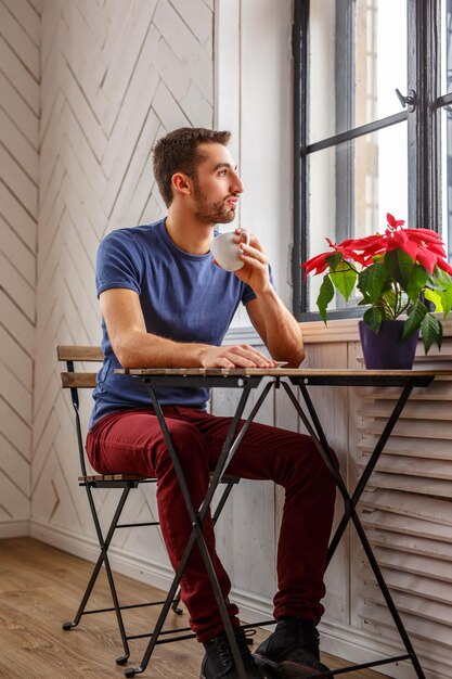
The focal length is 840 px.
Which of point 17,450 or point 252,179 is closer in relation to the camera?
point 252,179

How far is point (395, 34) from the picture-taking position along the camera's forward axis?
2.49m

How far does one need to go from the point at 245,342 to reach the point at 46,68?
2.22 m

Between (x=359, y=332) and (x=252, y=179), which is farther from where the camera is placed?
(x=252, y=179)

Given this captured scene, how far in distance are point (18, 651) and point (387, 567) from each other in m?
1.02

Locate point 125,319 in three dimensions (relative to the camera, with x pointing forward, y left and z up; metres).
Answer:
(2.12, 0.25, 0.05)

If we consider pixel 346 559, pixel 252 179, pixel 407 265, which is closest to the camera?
pixel 407 265

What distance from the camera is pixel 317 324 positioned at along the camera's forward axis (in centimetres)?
241

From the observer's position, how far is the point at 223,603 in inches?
70.5

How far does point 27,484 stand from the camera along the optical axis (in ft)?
13.6

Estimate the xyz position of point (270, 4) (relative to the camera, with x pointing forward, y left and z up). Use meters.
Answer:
(2.87, -0.15, 1.15)

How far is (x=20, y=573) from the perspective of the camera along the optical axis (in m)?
3.26

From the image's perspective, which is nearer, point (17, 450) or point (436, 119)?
point (436, 119)

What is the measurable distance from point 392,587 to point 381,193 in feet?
3.77

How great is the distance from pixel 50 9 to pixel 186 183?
7.26 ft

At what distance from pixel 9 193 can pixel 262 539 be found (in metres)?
2.35

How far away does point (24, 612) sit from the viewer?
8.80 feet

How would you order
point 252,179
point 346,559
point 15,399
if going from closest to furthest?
point 346,559, point 252,179, point 15,399

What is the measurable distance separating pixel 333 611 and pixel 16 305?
2420 millimetres

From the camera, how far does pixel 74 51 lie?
388cm

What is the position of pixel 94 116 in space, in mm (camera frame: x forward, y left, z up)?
(3689, 577, 980)

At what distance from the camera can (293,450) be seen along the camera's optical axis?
6.91 ft

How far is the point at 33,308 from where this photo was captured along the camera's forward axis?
165 inches
